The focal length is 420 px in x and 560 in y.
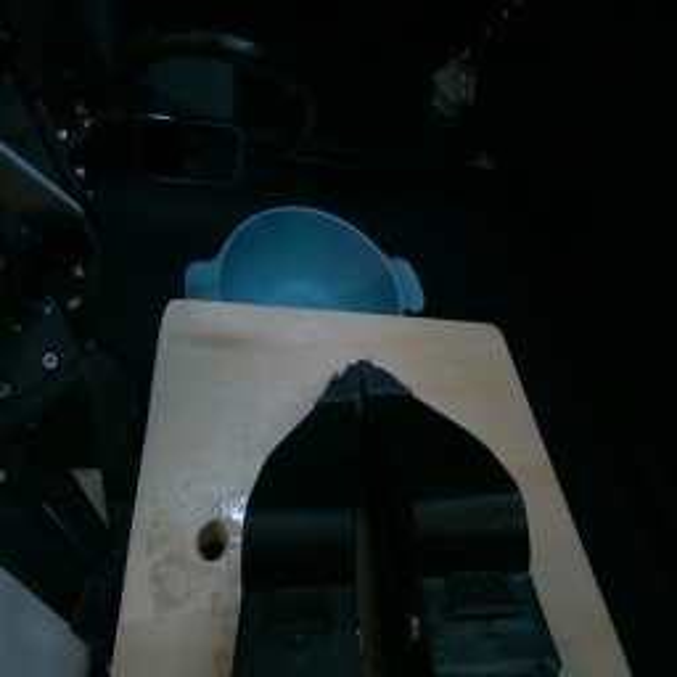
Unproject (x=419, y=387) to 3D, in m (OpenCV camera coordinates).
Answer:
(0.032, 0.014, 0.163)

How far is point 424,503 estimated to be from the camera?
74 millimetres

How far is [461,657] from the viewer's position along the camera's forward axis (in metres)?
0.064

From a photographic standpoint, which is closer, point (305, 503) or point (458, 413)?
point (305, 503)

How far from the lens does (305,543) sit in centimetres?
7.1

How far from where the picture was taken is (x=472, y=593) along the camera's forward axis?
7.0 cm

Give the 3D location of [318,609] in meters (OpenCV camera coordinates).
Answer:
(-0.003, 0.034, 0.070)

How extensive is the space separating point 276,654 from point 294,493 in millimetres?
20

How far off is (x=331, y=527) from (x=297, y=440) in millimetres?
24

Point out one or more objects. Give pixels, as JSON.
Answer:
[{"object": "blue-grey bowl", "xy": [300, 265]}]

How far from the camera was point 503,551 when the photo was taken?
7.1 cm

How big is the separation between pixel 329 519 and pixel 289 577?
0.033 feet

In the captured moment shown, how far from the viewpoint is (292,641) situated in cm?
6.7

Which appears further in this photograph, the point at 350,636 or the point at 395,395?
the point at 395,395

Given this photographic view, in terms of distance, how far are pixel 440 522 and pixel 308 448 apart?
0.031m

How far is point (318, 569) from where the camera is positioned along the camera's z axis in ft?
0.234

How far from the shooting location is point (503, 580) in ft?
0.234

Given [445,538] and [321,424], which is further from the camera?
[321,424]
